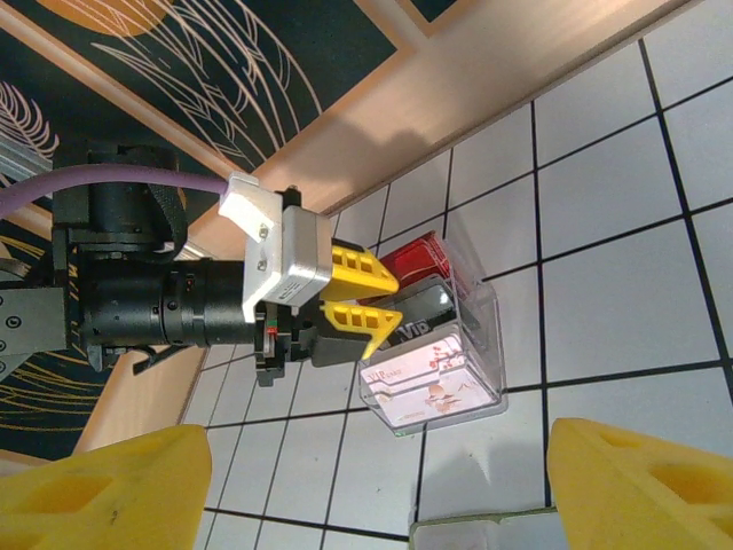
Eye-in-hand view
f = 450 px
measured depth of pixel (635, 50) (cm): 38.2
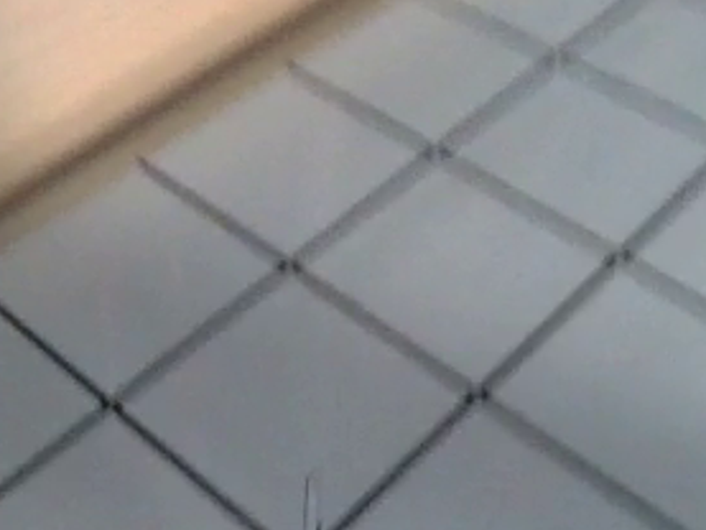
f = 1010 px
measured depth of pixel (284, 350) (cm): 40.2
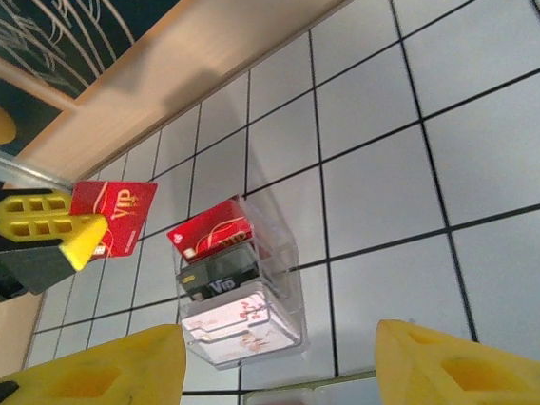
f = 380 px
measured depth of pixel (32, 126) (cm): 68.9
